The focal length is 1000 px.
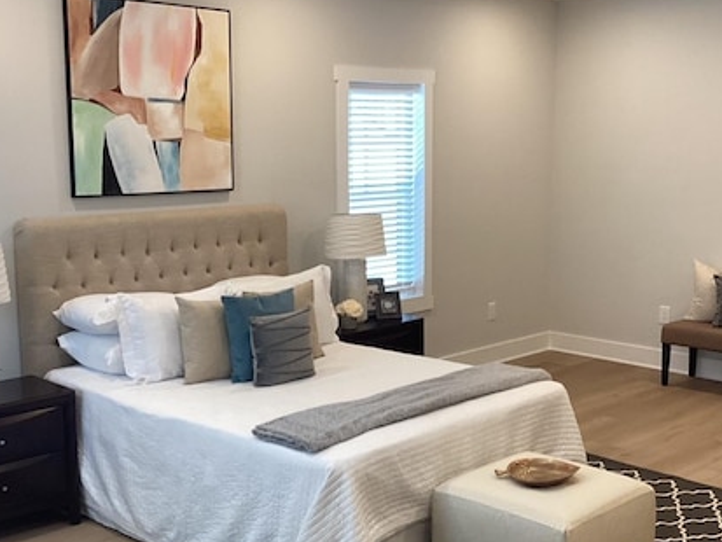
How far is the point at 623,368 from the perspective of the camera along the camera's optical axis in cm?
704

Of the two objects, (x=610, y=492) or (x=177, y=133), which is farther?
(x=177, y=133)

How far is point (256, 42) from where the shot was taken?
5.42m

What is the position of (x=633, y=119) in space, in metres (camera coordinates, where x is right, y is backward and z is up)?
(1.91, -6.97, 1.06)

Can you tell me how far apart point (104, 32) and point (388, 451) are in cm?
250

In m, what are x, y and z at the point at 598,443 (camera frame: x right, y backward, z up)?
(1.28, -5.34, -0.93)

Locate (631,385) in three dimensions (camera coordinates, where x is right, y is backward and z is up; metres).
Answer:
(1.78, -6.54, -0.75)

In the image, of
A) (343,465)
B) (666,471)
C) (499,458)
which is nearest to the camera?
(343,465)

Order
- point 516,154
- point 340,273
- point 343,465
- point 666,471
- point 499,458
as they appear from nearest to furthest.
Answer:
point 343,465
point 499,458
point 666,471
point 340,273
point 516,154

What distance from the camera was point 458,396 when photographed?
4.00m

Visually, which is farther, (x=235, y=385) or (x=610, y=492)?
(x=235, y=385)

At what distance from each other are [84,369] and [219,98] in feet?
5.23

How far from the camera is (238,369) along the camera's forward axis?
4.34 meters

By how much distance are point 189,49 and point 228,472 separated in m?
2.35

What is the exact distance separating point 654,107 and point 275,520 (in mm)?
4550

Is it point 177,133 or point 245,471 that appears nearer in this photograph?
point 245,471

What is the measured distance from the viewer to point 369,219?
222 inches

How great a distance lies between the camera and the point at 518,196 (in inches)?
284

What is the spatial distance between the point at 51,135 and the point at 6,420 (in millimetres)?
1365

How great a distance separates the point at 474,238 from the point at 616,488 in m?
3.63

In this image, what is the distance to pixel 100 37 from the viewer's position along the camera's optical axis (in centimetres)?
469

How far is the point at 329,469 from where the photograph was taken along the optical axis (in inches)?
131

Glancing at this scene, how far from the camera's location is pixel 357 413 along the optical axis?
12.3 feet
